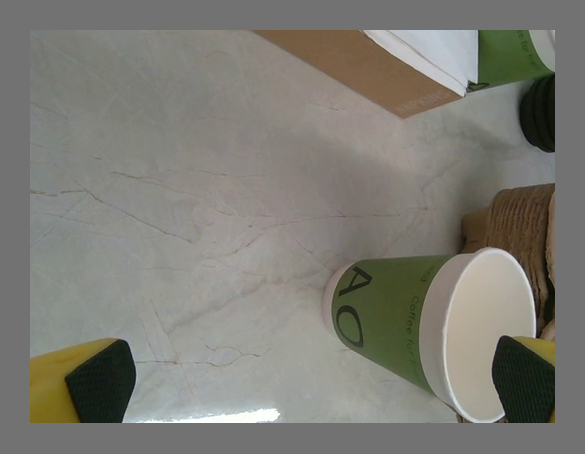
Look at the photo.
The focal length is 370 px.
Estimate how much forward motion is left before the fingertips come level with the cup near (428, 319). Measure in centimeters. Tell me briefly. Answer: About 7 centimetres.
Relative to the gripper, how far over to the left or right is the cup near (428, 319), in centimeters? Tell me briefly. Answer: Approximately 5 centimetres right.
